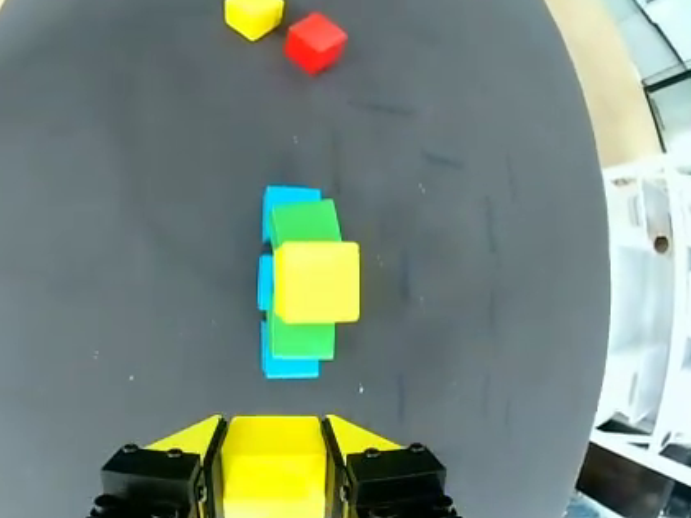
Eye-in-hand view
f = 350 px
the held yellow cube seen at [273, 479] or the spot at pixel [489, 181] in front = the held yellow cube seen at [273, 479]
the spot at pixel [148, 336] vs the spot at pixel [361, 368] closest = the spot at pixel [148, 336]
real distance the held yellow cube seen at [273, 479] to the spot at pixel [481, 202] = 24.6 centimetres
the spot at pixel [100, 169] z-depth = 18.1 centimetres
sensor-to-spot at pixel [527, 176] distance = 28.0 centimetres
